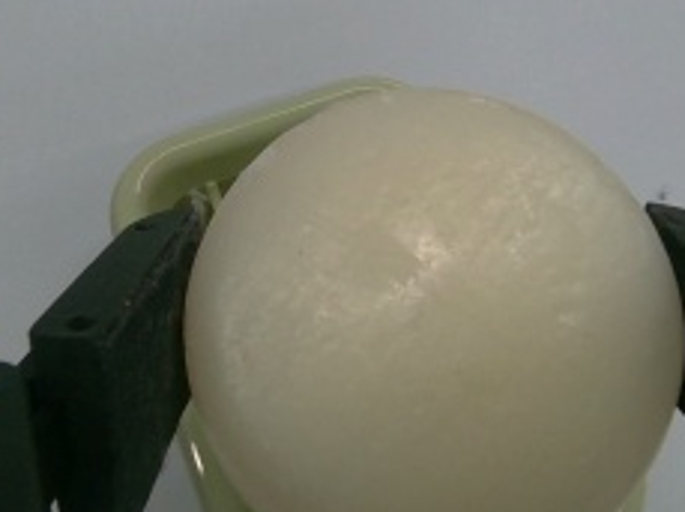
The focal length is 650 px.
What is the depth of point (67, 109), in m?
0.194
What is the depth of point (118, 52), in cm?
20.5
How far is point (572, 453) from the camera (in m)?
0.071
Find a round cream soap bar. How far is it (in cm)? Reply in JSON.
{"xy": [435, 321], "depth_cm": 7.2}
